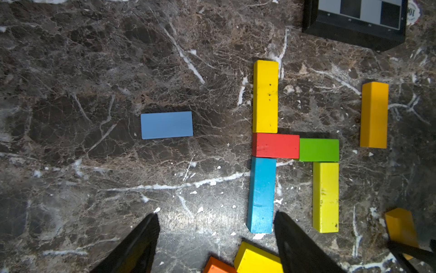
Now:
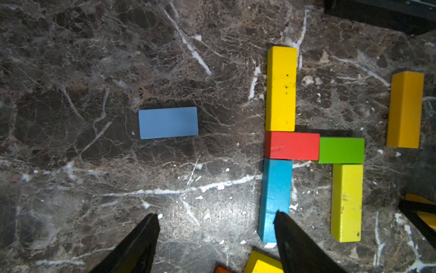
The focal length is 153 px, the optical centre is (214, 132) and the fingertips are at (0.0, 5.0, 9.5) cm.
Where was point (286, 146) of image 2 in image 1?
[270, 146]
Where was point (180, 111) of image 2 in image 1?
[177, 115]
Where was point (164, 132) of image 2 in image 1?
[162, 133]
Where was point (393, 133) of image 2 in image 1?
[364, 135]
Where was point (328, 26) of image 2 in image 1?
[306, 43]
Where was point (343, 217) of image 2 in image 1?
[322, 209]
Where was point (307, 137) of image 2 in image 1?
[288, 138]
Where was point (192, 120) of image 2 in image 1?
[187, 123]
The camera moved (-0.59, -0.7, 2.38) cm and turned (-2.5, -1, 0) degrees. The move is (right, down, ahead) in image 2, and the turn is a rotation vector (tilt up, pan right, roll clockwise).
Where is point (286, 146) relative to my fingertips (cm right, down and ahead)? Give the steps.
Same point in image 1: (270, 146)
Lens distortion: small
With the camera's turn undone = (270, 146) rotated by (2.5, 1, 0) degrees = (273, 139)
Disparity in x = 273 - 286 = -13 px
Pixels from centre = 273 - 214 = 59 px
Depth = (focal length × move right - pixels from centre × move ahead) / disparity = (153 × (-0.59) - 59 × 2.38) / (-13) = (-90.27 - 140.42) / (-13) = -230.69 / (-13) = 17.7 cm
Right of the camera = (x - centre x) × depth / focal length = (286 - 214) × 17.7 / 153 = 8.3 cm
Down from the camera = (y - centre y) × depth / focal length = (146 - 132) × 17.7 / 153 = 1.6 cm
Offset = (right, down, depth) - fingertips = (8.3, 1.6, 17.7) - (0.0, 5.0, 9.5) = (8.3, -3.4, 8.2) cm
Between the fingers? no
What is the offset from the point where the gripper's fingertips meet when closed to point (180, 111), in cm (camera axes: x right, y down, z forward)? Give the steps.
Same point in image 1: (177, 115)
Lens distortion: small
With the camera's turn undone = (177, 115) rotated by (2.5, 1, 0) degrees = (180, 108)
Disparity in y = 108 - 111 = -3 px, too small to triangulate
Estimated depth ≈ 16.3 cm
Right of the camera = (x - centre x) × depth / focal length = (180 - 214) × 16.3 / 153 = -3.6 cm
Down from the camera = (y - centre y) × depth / focal length = (111 - 132) × 16.3 / 153 = -2.2 cm
Offset = (right, down, depth) - fingertips = (-3.6, -2.2, 16.3) - (0.0, 5.0, 9.5) = (-3.6, -7.2, 6.8) cm
Between the fingers? no
